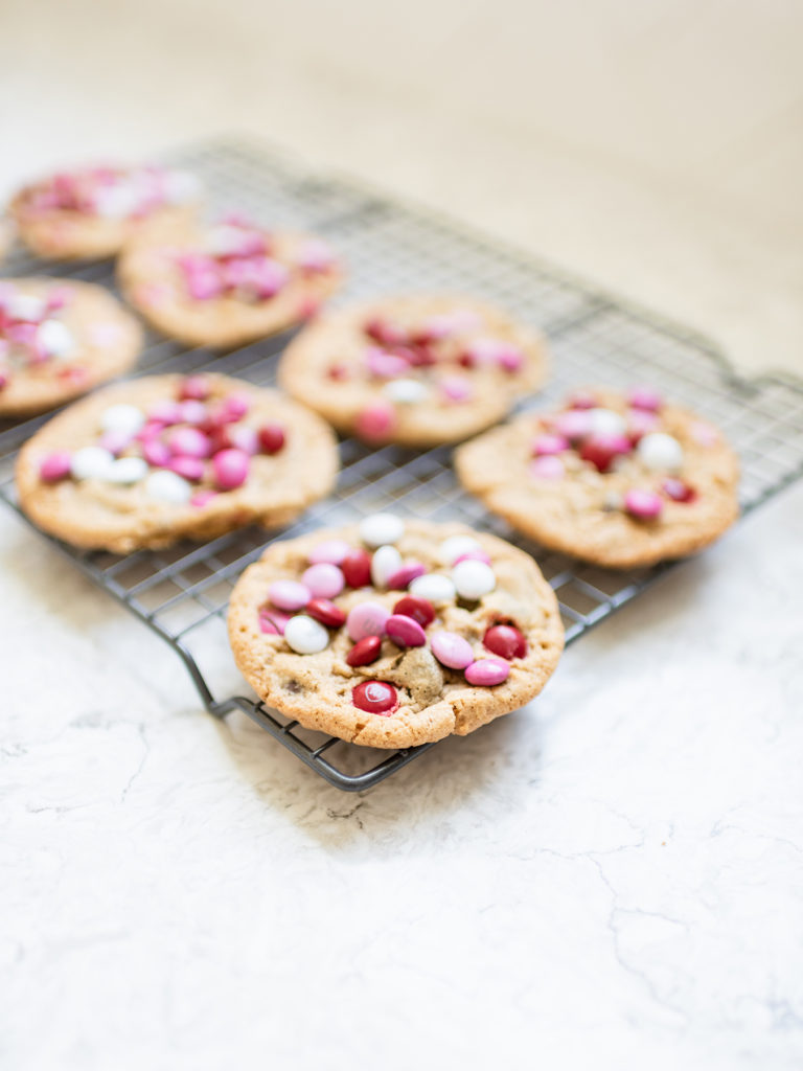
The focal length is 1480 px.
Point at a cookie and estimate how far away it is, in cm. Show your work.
Location: (395, 629)
Edge pixels: (228, 625), (563, 632)
Span in the image = sqrt((563 - 228)**2 + (632 - 625)**2) = 335 px
Actual span ~ 9.7 cm
Depth = focal length * actual span / span in the image = 1480 * 9.7 / 335 = 42.9 cm
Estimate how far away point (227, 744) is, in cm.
43.0
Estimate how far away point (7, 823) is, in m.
0.407
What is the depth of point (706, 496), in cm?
48.5
